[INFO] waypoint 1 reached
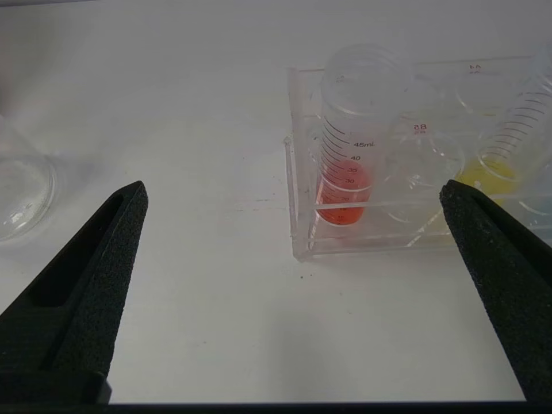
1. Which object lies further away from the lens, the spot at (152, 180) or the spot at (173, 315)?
The spot at (152, 180)
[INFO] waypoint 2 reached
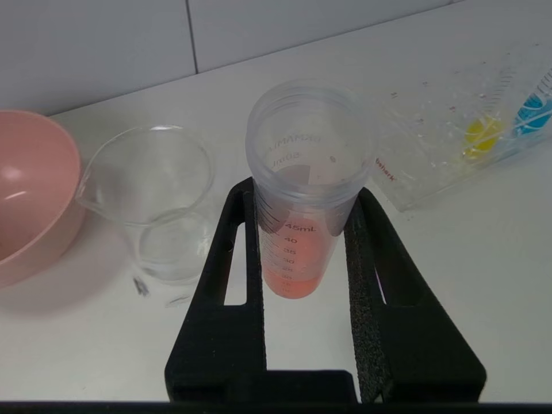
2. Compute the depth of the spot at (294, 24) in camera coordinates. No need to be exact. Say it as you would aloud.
Eighteen inches
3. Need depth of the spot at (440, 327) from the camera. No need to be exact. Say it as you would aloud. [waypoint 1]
Eight inches
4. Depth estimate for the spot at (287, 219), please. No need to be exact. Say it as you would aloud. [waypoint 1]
Ten inches
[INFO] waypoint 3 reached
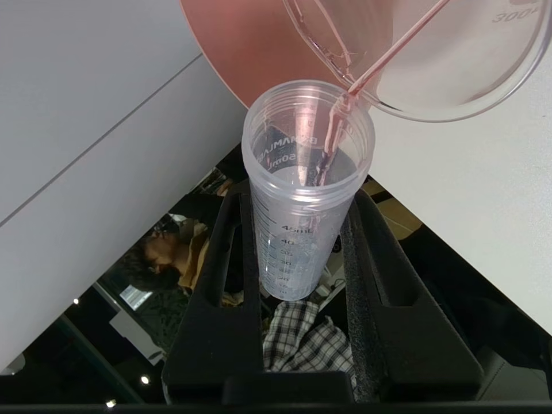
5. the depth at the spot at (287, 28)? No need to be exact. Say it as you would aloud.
Eleven inches
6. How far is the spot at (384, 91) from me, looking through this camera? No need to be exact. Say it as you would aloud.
Twelve inches
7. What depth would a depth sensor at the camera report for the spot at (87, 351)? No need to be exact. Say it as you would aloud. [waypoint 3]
One hundred twelve inches
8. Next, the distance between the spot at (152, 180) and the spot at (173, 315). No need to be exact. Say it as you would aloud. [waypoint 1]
Four inches
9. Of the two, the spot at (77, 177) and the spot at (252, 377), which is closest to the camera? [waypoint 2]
The spot at (252, 377)
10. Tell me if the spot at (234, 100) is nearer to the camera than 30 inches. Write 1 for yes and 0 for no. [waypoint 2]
1
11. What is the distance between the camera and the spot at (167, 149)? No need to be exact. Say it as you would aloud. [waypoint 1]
Eleven inches
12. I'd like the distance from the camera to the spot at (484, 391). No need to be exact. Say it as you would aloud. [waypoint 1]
Eight inches
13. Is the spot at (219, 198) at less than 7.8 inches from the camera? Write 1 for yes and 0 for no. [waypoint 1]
0
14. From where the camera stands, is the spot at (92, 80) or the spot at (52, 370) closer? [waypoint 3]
The spot at (92, 80)
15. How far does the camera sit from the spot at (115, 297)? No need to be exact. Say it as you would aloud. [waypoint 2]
Twelve inches
